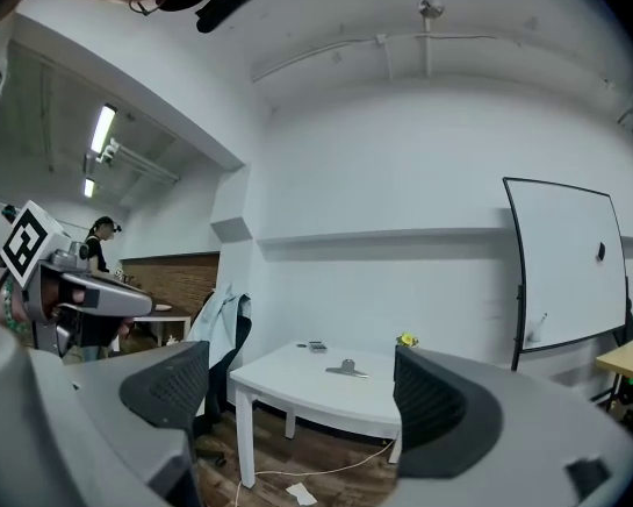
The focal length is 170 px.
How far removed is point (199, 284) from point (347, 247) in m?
1.643

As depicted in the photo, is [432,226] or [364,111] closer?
[432,226]

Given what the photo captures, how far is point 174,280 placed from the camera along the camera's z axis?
1.900 meters

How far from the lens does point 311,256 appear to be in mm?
1320

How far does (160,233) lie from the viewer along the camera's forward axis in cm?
216.9

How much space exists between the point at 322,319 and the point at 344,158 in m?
1.188

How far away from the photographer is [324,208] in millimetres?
1195

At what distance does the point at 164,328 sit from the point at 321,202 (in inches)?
106.93

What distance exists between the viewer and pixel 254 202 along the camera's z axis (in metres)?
1.340

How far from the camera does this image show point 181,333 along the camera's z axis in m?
1.701

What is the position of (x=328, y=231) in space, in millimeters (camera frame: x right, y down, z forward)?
(77, -141, 1142)

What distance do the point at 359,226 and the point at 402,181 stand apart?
1.353 ft

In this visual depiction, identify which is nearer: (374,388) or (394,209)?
(374,388)

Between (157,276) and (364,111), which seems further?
(157,276)

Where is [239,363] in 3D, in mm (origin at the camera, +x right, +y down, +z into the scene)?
(-573, 841, 1122)

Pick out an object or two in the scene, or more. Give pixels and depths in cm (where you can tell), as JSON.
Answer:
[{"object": "clip", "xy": [343, 369], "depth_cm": 65.7}, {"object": "table", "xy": [287, 390], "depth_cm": 48.7}, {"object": "whiteboard", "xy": [566, 262]}]

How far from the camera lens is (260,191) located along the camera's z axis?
4.622ft

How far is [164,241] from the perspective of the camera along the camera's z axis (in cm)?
206.1
